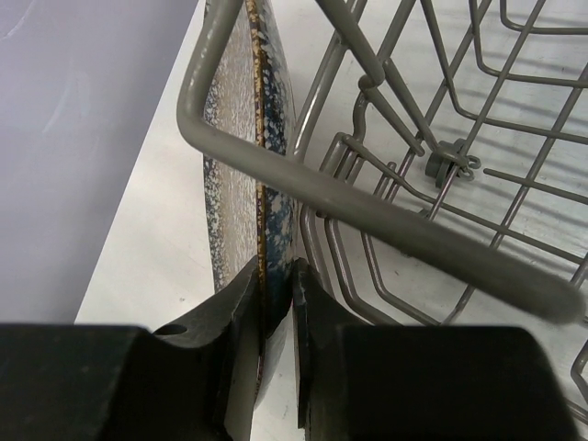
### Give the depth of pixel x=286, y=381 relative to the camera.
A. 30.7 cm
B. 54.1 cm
A.

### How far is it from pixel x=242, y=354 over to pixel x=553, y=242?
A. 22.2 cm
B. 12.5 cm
A.

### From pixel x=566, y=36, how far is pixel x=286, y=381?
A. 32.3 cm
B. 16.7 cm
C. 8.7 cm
A.

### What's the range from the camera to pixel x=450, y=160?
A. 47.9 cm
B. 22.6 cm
B.

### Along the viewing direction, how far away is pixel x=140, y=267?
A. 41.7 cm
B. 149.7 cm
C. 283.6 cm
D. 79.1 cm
A.

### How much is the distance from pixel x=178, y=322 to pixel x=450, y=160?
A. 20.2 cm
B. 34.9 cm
A.

